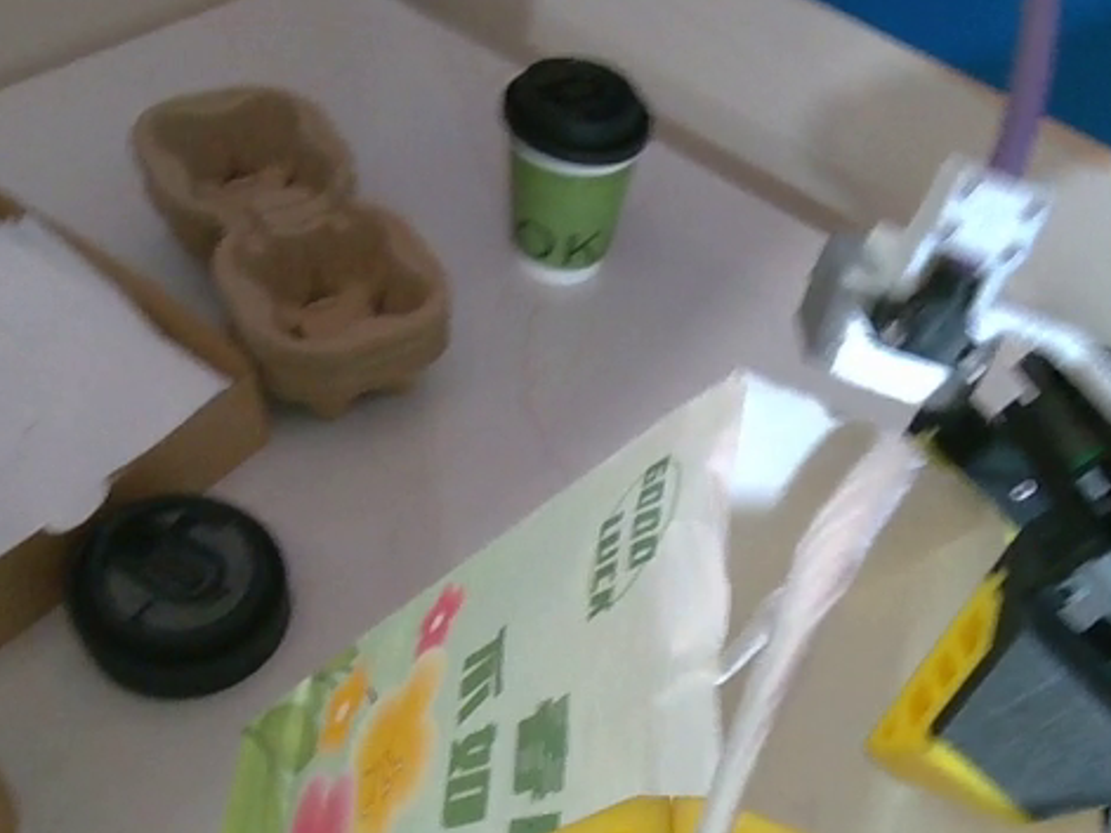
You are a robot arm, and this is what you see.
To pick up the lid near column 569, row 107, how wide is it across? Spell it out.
eight centimetres
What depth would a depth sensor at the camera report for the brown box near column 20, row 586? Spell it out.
thirty-nine centimetres
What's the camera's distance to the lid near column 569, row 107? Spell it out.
fifty-three centimetres
